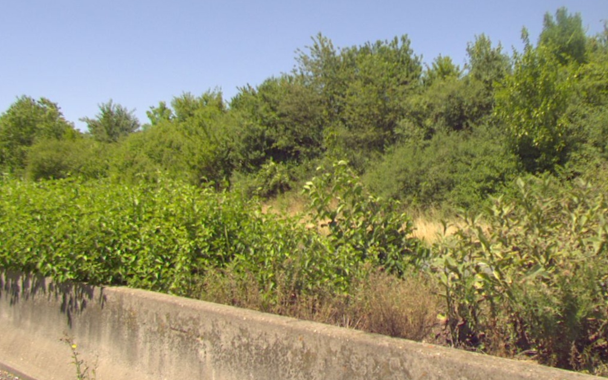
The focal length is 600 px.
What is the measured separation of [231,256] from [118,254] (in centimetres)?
85

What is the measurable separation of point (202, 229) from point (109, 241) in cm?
70

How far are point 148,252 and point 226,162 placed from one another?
1568 inches

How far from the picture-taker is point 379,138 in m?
35.2

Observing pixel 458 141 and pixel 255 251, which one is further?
pixel 458 141

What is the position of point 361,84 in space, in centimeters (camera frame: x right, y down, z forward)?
(363, -646, 3757)

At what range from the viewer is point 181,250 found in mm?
4632

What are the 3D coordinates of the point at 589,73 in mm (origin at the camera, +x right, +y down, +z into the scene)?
(13362, -5306, 27287)

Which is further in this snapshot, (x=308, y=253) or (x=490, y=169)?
(x=490, y=169)

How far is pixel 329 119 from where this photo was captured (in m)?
40.1

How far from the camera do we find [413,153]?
3077cm

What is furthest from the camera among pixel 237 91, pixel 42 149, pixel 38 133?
pixel 38 133

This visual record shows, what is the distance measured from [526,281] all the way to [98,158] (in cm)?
5140

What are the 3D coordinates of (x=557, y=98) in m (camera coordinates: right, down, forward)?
(10.99, -3.83, 25.36)

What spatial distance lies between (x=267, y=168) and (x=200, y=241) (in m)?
35.1

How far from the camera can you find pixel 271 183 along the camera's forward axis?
39.3m

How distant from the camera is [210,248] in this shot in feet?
15.1

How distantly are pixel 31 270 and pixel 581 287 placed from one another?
10878 mm

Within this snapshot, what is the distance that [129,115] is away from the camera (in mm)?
71758

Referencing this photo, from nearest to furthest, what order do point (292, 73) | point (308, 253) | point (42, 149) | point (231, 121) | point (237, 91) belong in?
1. point (308, 253)
2. point (292, 73)
3. point (231, 121)
4. point (237, 91)
5. point (42, 149)

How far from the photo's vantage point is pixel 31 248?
4963mm

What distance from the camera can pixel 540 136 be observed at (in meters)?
25.1

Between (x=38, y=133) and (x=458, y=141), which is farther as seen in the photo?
(x=38, y=133)
